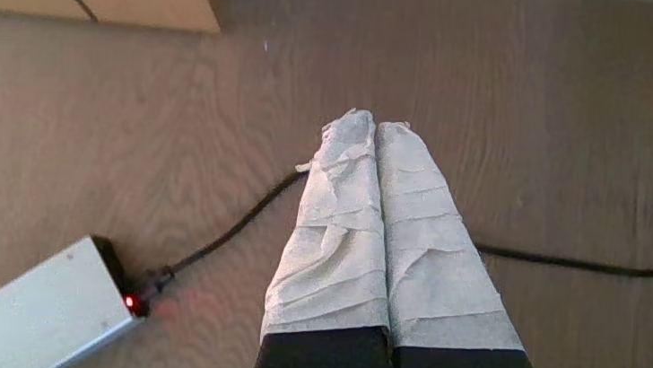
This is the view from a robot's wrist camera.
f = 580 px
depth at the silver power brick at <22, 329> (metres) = 0.563
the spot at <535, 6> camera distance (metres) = 0.687
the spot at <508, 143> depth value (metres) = 0.652
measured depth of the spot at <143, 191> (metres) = 0.638
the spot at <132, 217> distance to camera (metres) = 0.632
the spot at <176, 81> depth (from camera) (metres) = 0.664
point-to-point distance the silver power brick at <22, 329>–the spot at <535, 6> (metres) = 0.662
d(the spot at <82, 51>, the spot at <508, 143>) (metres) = 0.504
